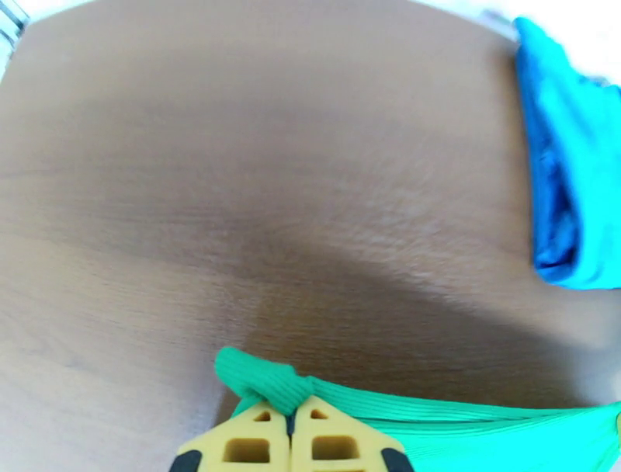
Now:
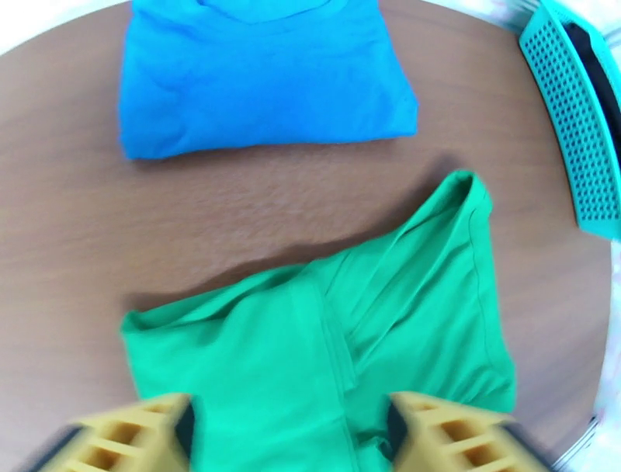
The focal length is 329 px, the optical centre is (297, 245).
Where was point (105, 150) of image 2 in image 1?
[510, 250]
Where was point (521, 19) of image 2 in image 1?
out of view
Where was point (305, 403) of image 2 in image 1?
out of view
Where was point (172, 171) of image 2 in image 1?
[561, 298]
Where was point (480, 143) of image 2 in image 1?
out of view
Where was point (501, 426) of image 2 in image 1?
on the gripper
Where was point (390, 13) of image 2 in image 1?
out of view
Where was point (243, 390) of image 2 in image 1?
out of view
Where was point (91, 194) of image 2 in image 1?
[490, 309]
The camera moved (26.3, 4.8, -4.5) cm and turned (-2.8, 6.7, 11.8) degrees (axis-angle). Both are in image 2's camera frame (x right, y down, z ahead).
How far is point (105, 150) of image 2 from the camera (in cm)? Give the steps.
In image 1: (510, 250)
Lens distortion: too large to triangulate
Estimated depth ≈ 22.3 cm
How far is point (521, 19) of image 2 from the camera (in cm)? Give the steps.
In image 1: out of view, so can't triangulate
Estimated depth ≈ 29.7 cm
